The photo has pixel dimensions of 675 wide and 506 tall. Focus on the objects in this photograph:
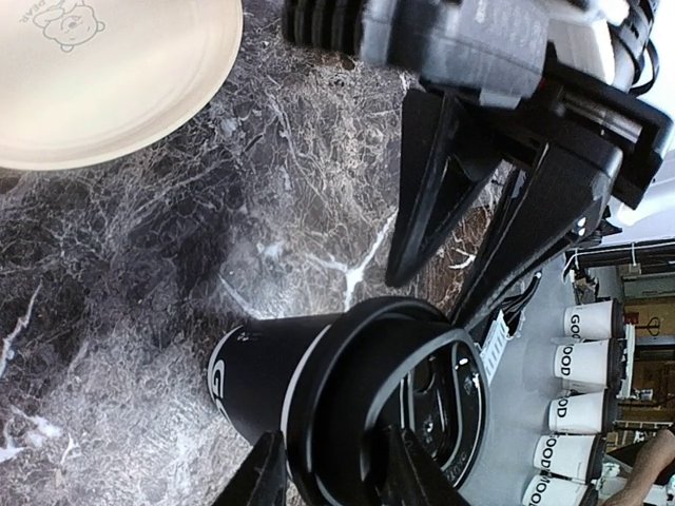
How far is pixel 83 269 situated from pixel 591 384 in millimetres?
719

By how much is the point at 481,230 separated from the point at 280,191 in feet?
0.88

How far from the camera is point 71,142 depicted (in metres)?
0.14

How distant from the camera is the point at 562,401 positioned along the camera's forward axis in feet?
1.72

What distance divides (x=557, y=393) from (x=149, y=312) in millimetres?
714

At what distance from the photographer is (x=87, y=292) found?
146mm

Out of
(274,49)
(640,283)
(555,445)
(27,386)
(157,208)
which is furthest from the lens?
(640,283)

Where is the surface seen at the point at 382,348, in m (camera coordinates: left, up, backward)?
(-0.016, -0.027, -0.102)

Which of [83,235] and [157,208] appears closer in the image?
[83,235]

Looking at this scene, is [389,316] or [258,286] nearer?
[389,316]

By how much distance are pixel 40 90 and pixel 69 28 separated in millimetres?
42

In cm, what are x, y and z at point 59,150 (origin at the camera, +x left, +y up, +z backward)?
(12.3, 4.7, -12.9)

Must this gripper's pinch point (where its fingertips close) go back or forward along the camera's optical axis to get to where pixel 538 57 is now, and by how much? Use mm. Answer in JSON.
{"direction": "back", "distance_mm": 37}

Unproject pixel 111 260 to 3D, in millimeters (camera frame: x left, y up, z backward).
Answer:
(106, -3, -155)

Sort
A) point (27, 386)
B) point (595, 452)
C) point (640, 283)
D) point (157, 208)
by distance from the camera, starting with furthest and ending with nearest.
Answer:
point (640, 283)
point (595, 452)
point (157, 208)
point (27, 386)

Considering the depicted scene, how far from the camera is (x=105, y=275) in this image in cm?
15.2

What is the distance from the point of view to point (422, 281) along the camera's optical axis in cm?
30.8

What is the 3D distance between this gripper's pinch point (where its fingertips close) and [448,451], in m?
0.05

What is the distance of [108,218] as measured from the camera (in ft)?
0.51

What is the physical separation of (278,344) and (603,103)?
0.14m

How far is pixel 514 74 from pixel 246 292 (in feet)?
0.58

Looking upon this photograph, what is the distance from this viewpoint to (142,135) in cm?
14.7

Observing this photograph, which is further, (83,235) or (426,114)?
(83,235)

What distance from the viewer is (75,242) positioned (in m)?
0.14

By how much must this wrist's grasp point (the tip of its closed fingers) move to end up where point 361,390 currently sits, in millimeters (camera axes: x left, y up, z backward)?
(-6, 17, -1)

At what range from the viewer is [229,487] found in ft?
0.20

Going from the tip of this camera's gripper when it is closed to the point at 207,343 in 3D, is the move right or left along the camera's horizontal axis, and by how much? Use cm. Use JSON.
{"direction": "left", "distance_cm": 6.8}
